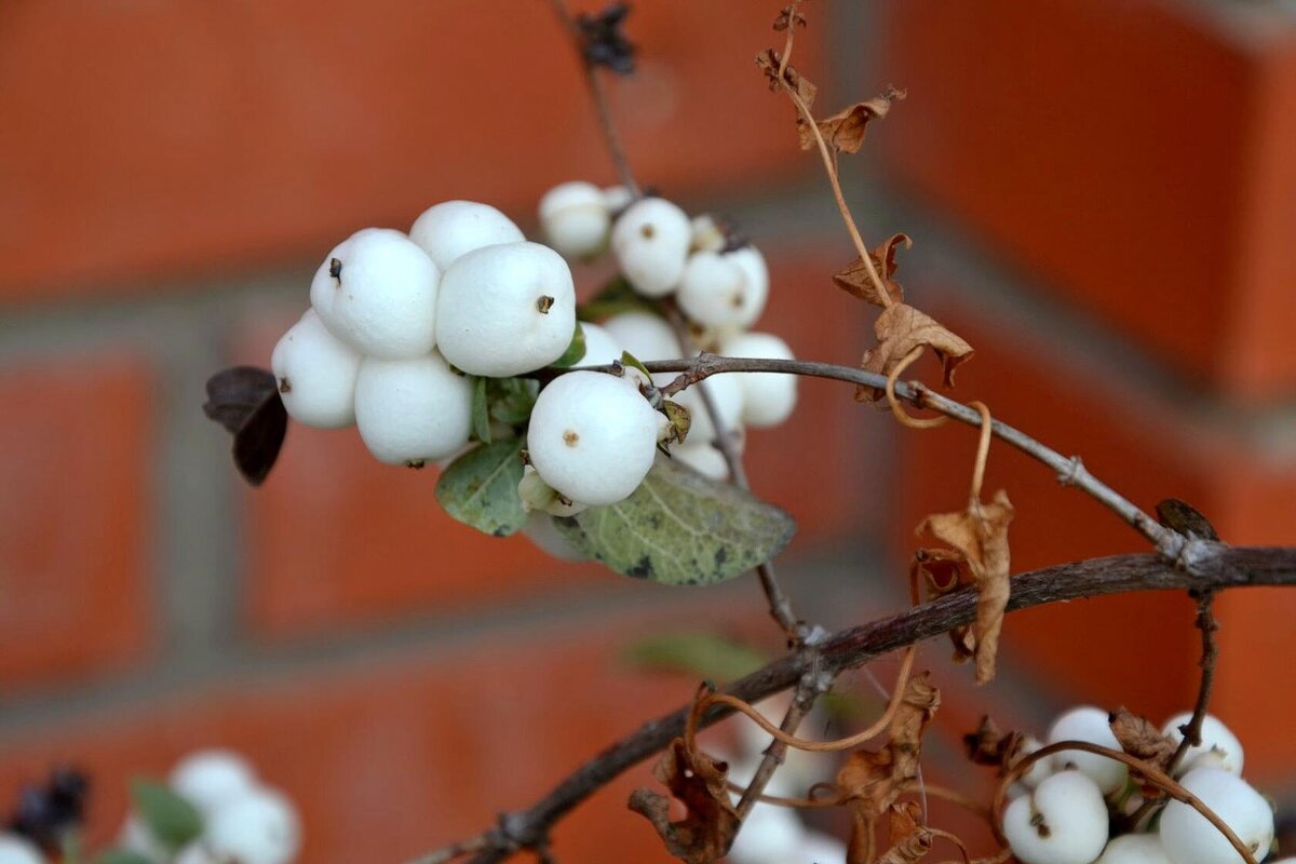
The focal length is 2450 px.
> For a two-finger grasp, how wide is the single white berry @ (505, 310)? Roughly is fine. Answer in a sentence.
Measured across, the single white berry @ (505, 310) comes to 1 centimetre.
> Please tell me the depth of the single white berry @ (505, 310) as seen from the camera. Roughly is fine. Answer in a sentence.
From the viewpoint of this photo, the single white berry @ (505, 310) is 21 centimetres away.
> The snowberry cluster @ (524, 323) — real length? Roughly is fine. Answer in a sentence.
The real-world length of the snowberry cluster @ (524, 323) comes to approximately 4 centimetres.
